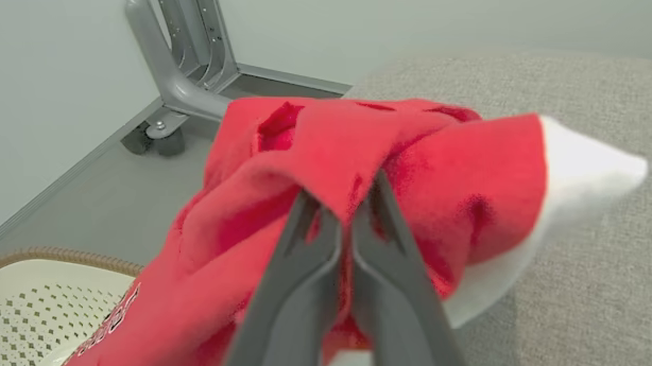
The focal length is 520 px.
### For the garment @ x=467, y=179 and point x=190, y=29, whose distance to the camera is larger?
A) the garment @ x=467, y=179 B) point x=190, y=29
B)

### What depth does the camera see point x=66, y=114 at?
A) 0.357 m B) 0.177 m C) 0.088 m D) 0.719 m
D)

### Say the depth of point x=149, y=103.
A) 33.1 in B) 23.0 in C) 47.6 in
A)

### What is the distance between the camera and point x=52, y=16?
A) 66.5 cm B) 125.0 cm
A)

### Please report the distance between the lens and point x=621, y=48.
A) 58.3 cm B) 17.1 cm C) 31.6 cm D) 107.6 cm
A)

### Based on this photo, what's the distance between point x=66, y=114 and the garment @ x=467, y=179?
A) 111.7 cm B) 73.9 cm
B)

